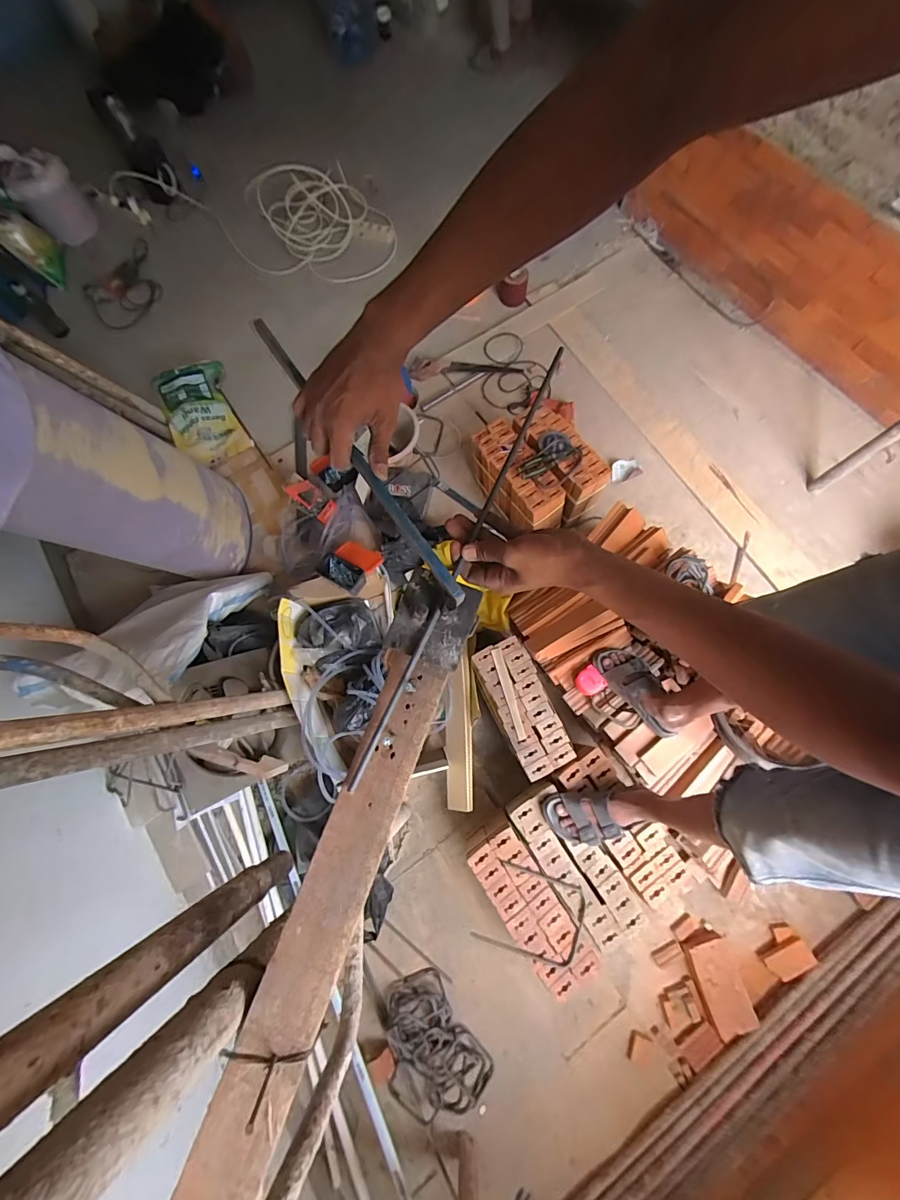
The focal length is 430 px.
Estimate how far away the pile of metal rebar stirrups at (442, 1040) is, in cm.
109.2
